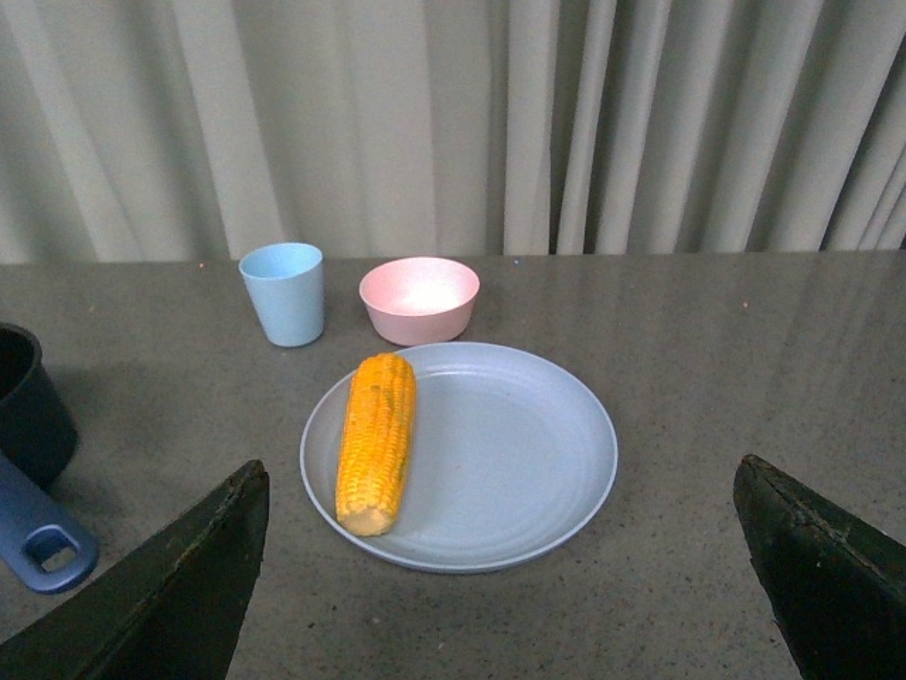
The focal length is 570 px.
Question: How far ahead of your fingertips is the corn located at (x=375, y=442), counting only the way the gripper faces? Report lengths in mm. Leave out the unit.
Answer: 214

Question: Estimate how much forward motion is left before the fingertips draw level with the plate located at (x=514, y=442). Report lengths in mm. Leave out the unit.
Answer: 260

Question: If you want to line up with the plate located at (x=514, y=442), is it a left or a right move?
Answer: right

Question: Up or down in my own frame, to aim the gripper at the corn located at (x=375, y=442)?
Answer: down

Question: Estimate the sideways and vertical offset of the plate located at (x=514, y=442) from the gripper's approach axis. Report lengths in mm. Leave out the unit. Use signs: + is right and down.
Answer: 38, 210

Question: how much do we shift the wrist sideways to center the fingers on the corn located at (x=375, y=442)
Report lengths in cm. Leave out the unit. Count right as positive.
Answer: -6.0

